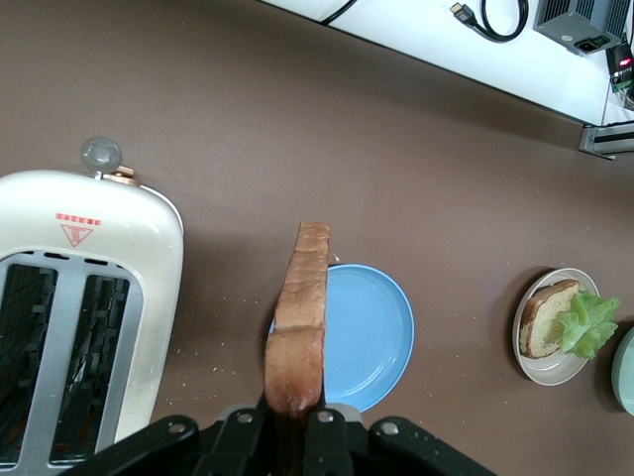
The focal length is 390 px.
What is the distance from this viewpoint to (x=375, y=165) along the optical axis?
0.492m

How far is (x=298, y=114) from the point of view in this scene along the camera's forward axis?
447 millimetres

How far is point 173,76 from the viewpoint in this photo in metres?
0.394

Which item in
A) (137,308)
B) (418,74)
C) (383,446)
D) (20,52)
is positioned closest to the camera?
(383,446)

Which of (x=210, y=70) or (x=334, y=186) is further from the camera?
(x=334, y=186)

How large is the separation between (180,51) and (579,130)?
1.995 ft

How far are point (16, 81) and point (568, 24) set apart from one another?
2.234 feet

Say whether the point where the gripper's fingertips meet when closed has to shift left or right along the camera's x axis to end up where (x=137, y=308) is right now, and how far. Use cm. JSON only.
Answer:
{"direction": "left", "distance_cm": 11.4}

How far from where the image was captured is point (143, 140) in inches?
15.36

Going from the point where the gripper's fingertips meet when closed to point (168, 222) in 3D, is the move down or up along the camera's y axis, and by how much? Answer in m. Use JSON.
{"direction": "up", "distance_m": 0.076}

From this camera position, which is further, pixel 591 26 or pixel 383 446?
pixel 591 26

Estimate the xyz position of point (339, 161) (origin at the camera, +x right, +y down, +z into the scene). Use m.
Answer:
(0.023, -0.100, 0.473)

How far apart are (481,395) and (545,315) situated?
15.9 centimetres

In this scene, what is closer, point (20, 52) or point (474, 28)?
point (20, 52)

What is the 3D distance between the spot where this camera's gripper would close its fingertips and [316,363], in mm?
47

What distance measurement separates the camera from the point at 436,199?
53.2 centimetres

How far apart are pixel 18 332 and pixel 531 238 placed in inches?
25.56

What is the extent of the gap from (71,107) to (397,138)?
364 mm

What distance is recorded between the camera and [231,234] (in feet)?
1.425

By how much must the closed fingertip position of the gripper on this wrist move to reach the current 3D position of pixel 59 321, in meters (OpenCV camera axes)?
(-0.157, -0.011, 0.080)

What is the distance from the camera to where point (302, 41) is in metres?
0.439

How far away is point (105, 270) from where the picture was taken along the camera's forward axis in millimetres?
251

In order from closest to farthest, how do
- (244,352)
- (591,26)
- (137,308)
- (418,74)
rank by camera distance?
(137,308)
(244,352)
(418,74)
(591,26)

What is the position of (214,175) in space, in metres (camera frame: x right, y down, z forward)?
(-0.116, -0.074, 0.420)

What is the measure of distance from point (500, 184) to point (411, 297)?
21.9 cm

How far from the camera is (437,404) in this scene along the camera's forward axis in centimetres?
57.5

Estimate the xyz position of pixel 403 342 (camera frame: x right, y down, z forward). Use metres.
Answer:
(0.111, 0.134, 0.514)
